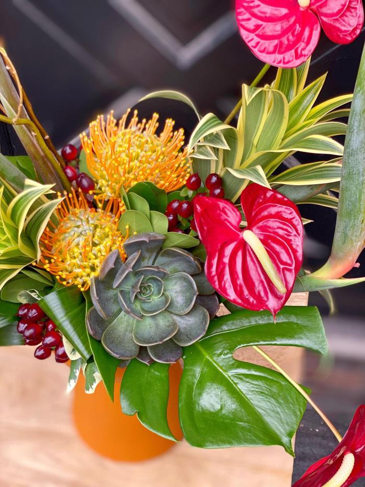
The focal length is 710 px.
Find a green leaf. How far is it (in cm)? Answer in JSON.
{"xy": [244, 382], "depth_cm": 69.0}
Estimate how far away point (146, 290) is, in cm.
68.7
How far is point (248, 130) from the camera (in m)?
0.72
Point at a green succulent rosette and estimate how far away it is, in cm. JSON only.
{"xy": [150, 301], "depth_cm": 68.3}
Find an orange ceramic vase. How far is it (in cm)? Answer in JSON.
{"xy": [120, 425], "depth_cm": 81.5}
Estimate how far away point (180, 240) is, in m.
0.69
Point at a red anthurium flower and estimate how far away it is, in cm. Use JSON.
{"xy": [251, 247], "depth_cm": 64.3}
